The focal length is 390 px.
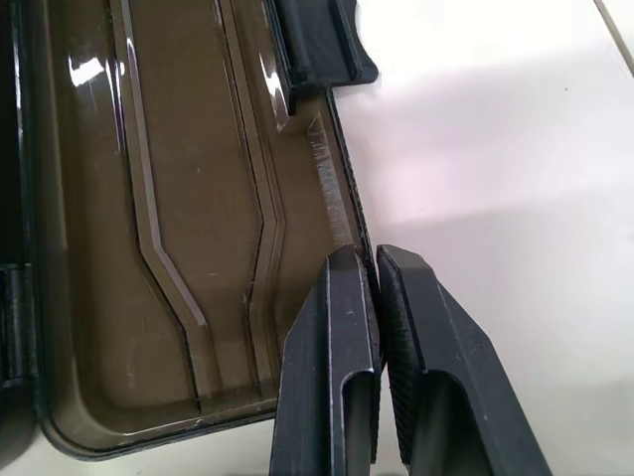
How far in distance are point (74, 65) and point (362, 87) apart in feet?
0.29

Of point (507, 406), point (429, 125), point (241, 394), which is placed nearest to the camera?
point (507, 406)

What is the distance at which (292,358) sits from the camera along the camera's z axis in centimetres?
6.4

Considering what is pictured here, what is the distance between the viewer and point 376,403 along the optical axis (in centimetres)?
6.2

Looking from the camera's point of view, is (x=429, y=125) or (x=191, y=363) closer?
(x=191, y=363)

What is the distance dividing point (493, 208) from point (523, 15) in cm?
8.0

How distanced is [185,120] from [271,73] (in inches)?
1.13

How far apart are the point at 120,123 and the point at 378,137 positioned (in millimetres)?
78

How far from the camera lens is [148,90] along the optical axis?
114 millimetres

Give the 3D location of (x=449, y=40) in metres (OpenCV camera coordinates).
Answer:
(0.048, -0.071, 0.140)

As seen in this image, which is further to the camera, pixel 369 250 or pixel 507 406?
pixel 369 250

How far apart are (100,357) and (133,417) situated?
0.058 feet

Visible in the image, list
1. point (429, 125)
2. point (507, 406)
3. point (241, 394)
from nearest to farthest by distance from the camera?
point (507, 406) < point (241, 394) < point (429, 125)

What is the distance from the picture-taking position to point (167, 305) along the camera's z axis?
0.10 m

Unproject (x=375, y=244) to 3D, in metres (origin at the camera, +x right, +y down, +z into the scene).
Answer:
(0.017, 0.002, 0.117)

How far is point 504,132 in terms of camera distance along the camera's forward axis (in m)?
0.13

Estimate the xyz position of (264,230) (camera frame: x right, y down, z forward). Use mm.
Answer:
(-14, -2, 106)

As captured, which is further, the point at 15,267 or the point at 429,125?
the point at 429,125

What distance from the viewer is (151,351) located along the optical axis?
0.326 feet

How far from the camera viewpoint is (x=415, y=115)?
0.427ft

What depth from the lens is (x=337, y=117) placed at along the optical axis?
109 millimetres

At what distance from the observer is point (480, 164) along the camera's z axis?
0.418ft

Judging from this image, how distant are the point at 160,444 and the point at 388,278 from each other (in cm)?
6.7
